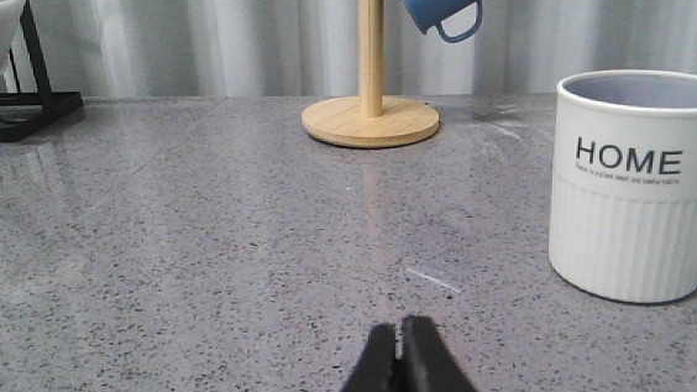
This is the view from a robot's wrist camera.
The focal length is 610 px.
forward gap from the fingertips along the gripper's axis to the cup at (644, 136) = 15.6 cm
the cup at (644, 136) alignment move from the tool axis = right by 10.3 cm, up by 0.5 cm
